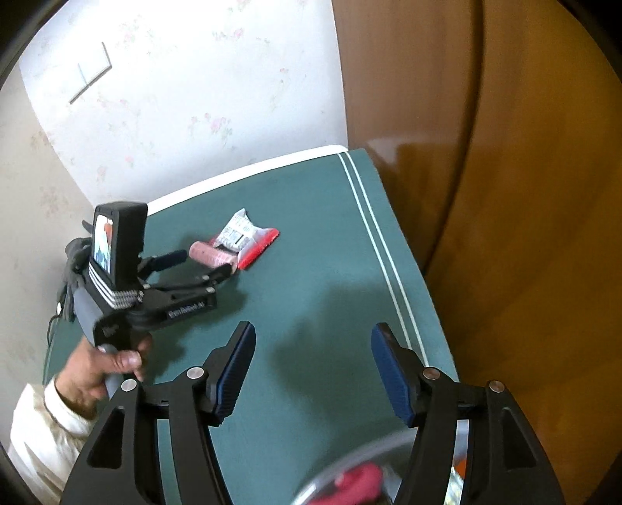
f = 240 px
farther from viewpoint the roller located at <209, 255> vs the surface at <350, 384>:
The roller located at <209, 255>.
the surface at <166, 179> distance from viewpoint:
0.481 metres.
depth reading for the surface at <443, 249>:
0.260 metres.
